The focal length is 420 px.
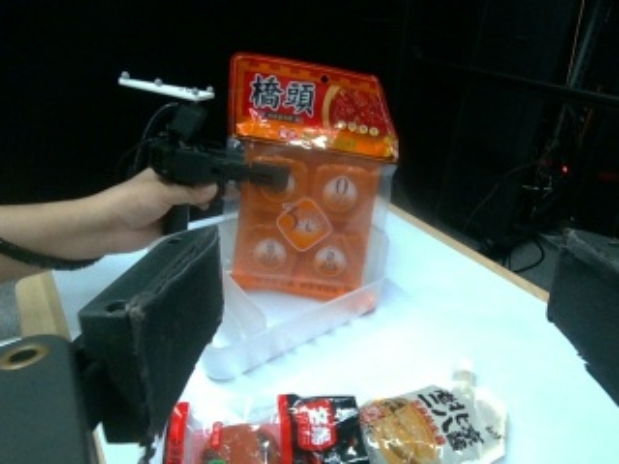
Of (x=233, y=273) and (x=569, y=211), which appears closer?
(x=233, y=273)

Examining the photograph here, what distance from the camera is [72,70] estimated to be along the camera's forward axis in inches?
45.37

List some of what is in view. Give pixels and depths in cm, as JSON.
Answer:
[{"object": "tub wall", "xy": [293, 325], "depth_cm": 41.4}, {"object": "packet", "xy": [312, 182], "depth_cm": 45.3}]

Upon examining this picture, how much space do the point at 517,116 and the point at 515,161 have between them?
0.541 feet

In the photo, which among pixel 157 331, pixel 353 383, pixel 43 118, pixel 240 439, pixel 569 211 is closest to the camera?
pixel 157 331

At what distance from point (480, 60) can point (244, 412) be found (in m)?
1.66

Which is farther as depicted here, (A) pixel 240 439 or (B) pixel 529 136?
(B) pixel 529 136

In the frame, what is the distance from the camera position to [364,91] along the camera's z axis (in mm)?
479

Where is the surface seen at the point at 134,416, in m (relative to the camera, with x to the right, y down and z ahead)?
(-0.028, 0.030, 0.070)

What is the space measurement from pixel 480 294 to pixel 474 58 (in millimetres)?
1154

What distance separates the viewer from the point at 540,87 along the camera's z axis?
3.713 feet

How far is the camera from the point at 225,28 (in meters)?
1.29

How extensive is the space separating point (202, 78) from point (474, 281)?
1.09m

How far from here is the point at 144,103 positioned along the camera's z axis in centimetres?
127.6

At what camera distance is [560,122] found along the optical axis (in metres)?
1.77

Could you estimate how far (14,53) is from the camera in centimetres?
107.4

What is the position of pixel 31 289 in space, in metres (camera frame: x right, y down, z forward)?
(-0.342, 0.071, 0.548)

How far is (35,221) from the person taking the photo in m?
0.40
